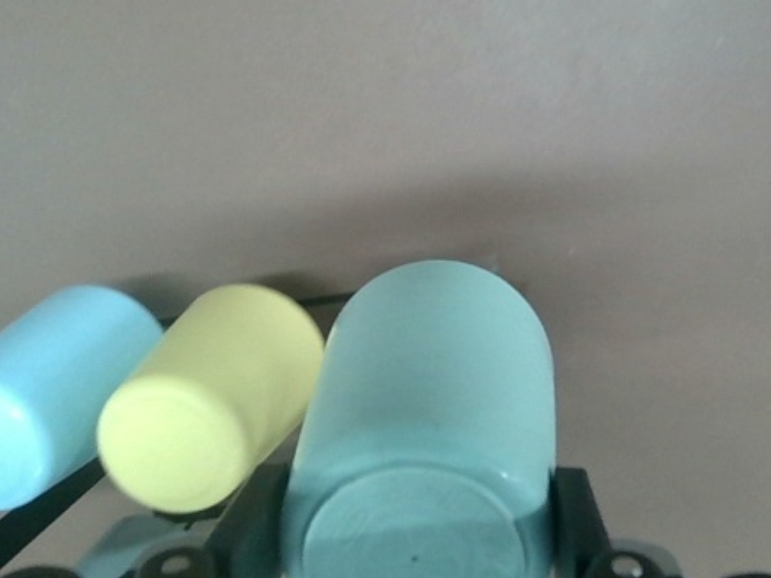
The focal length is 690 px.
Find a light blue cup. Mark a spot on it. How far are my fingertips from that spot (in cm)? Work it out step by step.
Where the fingertips would meet: at (425, 500), depth ≈ 16.4 cm
Light blue cup: at (417, 539), depth ≈ 13.5 cm
Ahead = object depth − fingertip depth = 13.5 − 16.4 = -2.9 cm
Right of the fingertips ≈ 0.0 cm
Down from the fingertips ≈ -0.3 cm
Straight-line distance = √(ahead² + right² + down²) = √((-2.9)² + 0.0² + (-0.3)²) = 2.9 cm
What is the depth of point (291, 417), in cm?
28.2
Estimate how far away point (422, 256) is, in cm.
39.1
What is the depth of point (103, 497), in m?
0.437
